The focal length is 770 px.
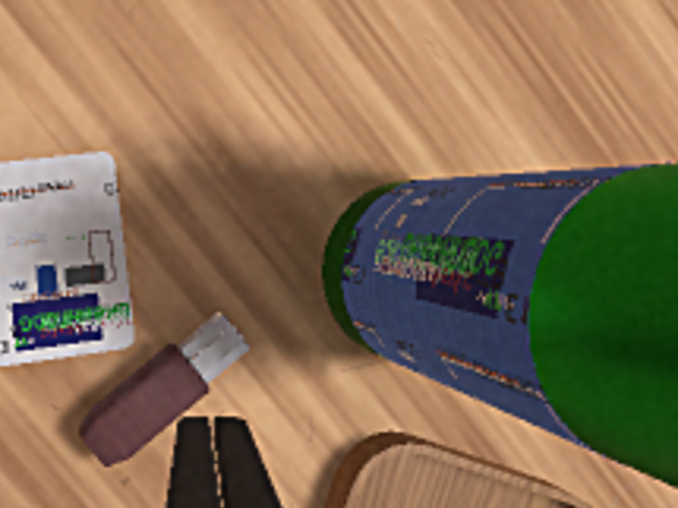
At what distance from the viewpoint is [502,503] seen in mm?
247

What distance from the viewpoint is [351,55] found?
0.224 m

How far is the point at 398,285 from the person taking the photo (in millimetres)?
181

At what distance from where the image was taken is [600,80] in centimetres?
25.4

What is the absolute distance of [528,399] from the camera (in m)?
0.147

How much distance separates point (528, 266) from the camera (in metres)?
0.140

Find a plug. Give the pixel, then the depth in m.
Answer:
(159, 392), 0.196 m

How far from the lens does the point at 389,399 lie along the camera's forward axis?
0.235 m
